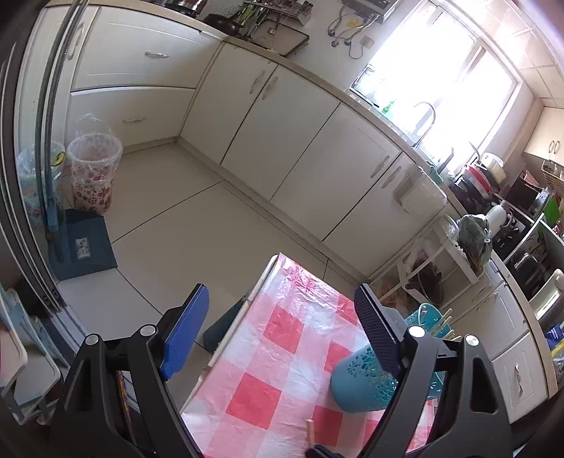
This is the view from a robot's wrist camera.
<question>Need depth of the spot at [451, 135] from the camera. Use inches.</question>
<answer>45.2 in</answer>
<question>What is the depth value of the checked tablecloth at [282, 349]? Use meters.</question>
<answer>0.251 m</answer>
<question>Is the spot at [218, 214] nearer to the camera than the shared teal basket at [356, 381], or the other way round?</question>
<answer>the shared teal basket at [356, 381]</answer>
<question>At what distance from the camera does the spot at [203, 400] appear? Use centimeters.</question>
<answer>15.4 cm</answer>
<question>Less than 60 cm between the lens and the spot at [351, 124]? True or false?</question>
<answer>false</answer>
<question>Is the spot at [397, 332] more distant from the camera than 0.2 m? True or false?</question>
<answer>false</answer>
